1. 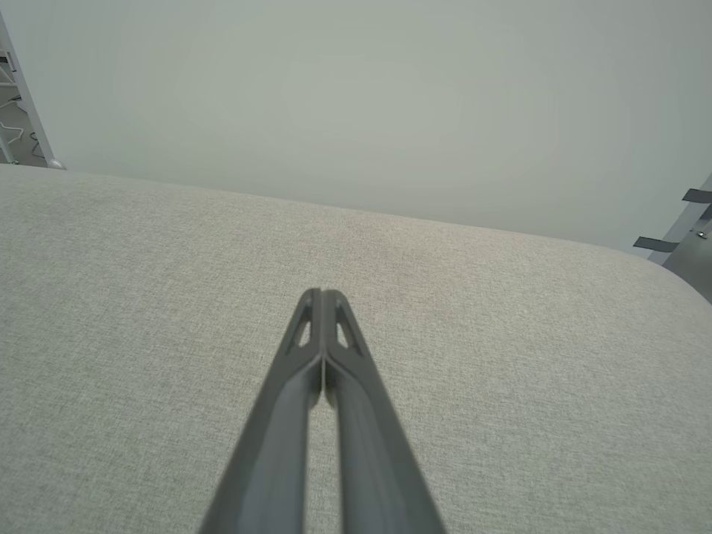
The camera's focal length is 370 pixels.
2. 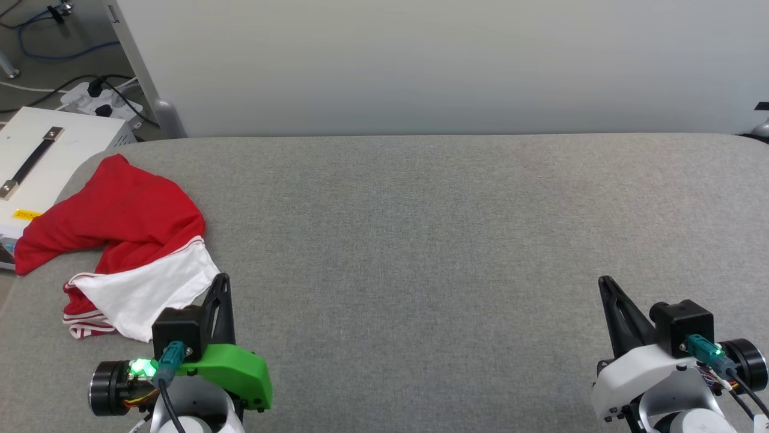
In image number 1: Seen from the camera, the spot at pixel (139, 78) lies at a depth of 22.7 inches.
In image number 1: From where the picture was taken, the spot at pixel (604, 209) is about 24.3 inches away.
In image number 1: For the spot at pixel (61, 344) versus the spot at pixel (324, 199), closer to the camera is the spot at pixel (61, 344).
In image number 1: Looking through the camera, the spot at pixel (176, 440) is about 7.8 inches away.
